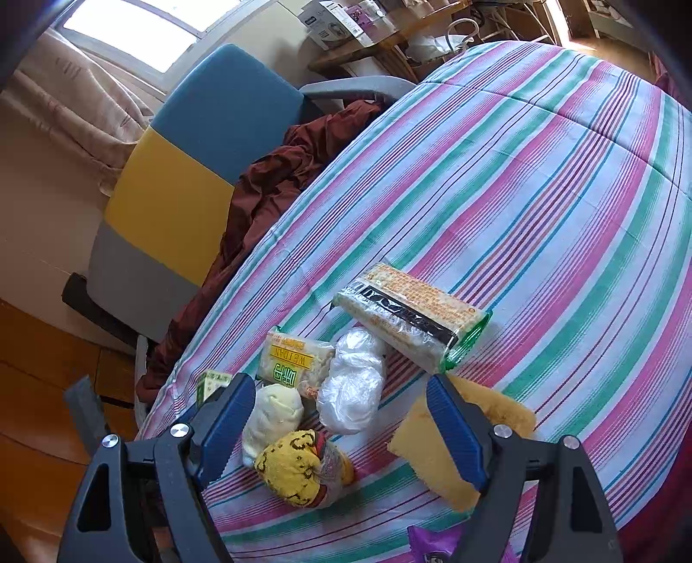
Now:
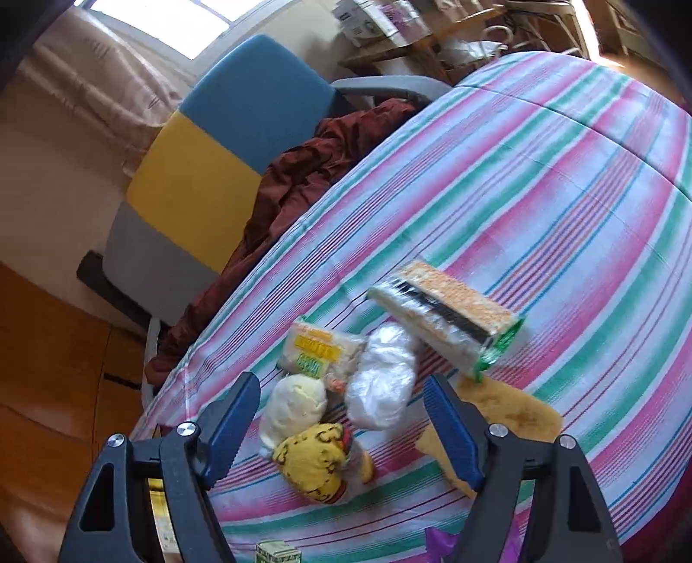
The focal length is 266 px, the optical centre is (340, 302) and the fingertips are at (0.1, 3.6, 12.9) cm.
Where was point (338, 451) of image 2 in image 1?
[312, 456]
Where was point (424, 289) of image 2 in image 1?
[387, 293]
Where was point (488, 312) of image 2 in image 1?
[452, 310]
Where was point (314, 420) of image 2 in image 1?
[291, 428]
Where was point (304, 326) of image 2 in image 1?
[278, 336]
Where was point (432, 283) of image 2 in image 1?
[396, 285]
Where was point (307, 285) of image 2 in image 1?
[280, 295]
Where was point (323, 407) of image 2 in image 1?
[299, 414]
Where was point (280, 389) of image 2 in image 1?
[257, 400]
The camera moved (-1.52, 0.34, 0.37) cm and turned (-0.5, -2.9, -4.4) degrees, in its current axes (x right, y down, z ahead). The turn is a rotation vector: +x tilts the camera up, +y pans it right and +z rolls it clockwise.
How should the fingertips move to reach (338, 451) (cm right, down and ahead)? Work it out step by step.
Same point in image 1: (312, 456)
Lens distortion: too large to triangulate
Depth by eye ≈ 13.5 cm
Right of the camera ≈ -0.1 cm
Down from the camera ≈ 8.5 cm
From the fingertips = (right, down, depth) − fingertips = (-0.1, 8.5, 13.5) − (0.1, 3.6, 12.9) = (-0.2, 4.9, 0.6) cm
If I closed now, would that point be between the fingertips? no
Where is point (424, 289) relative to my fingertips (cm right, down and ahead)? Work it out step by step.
Same point in image 1: (387, 293)
Lens distortion: too large to triangulate
Depth by eye ≈ 17.3 cm
Right of the camera ≈ 5.7 cm
Down from the camera ≈ -0.8 cm
From the fingertips = (right, down, depth) − fingertips = (5.7, -0.8, 17.3) − (0.1, 3.6, 12.9) = (5.6, -4.4, 4.4) cm
If I closed now, would that point be between the fingertips? no
